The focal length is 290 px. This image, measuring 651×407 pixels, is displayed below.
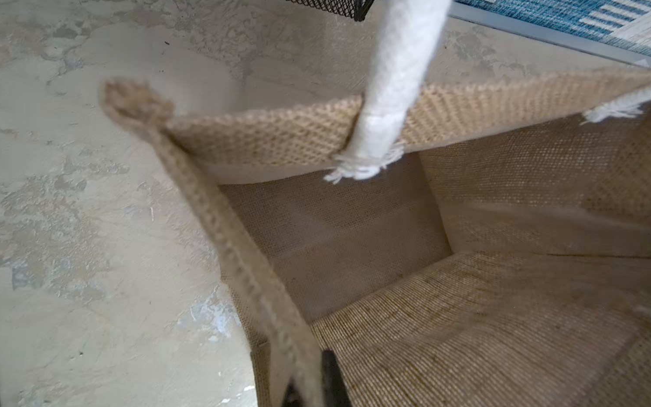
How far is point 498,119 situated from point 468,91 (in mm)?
30

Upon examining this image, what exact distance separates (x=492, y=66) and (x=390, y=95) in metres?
0.369

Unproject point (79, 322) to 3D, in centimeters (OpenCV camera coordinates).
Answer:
(-21.3, 9.5, 26.1)

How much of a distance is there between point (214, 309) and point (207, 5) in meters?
0.278

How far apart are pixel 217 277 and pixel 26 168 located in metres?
0.184

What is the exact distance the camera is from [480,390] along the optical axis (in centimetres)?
16.4

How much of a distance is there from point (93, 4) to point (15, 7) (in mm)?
61

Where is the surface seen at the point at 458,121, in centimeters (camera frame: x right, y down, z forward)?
(4.3, -2.5, 9.2)

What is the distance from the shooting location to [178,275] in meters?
0.277

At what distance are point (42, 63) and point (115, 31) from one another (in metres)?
0.065

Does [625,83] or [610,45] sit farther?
[610,45]

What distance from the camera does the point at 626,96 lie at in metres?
0.109

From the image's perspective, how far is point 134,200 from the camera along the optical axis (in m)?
0.267

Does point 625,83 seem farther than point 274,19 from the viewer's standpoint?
No

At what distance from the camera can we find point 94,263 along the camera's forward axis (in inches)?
10.32

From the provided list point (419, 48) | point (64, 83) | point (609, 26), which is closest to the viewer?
point (419, 48)

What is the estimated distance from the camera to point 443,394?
17.0cm

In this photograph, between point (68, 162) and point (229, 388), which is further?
point (229, 388)

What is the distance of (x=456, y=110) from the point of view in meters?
0.085

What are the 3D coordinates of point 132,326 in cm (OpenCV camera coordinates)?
(-17.3, 10.2, 27.0)

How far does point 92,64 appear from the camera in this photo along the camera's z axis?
256 millimetres

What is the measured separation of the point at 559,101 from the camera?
10.1cm

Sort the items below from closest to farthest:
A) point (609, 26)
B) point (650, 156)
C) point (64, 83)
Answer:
point (650, 156) < point (64, 83) < point (609, 26)
